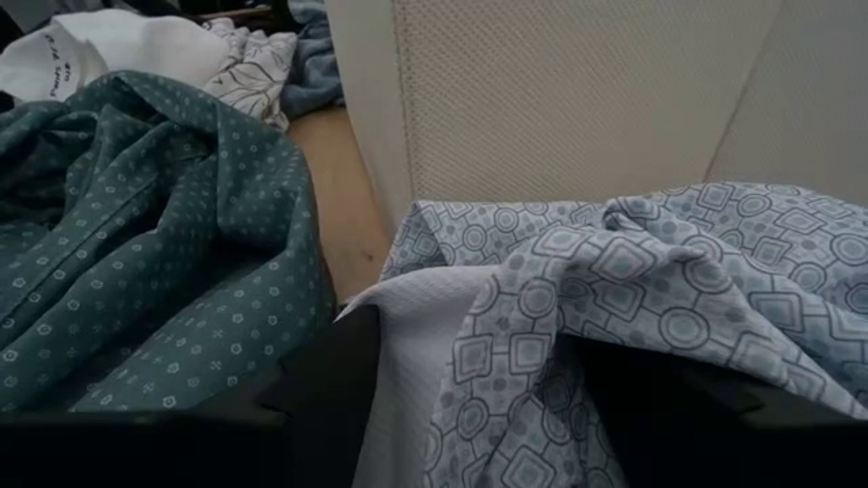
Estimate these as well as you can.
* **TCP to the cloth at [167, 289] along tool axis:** 7.0cm
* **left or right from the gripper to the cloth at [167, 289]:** Left
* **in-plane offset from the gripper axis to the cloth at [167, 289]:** Left 12.6cm, then down 2.6cm
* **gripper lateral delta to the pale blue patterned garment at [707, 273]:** Right 3.1cm
